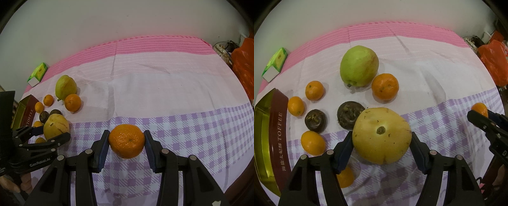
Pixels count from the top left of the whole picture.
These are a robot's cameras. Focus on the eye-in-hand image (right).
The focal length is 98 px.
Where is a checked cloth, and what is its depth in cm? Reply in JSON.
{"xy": [436, 126], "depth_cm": 14.3}
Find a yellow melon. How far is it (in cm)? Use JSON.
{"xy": [382, 135], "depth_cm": 9.0}
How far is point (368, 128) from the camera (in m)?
0.094
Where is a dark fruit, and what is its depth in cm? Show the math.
Pixel: (350, 115)
Opposite edges: (341, 126), (356, 101)
Apparent size = √((356 - 341)² + (126 - 101)²) = 29 px
Real size ≈ 4.0 cm
Distance from the camera = focal length · real size / apparent size = 98 · 4.0 / 29 = 13.5 cm
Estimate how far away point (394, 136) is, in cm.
8.9
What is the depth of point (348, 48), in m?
0.216
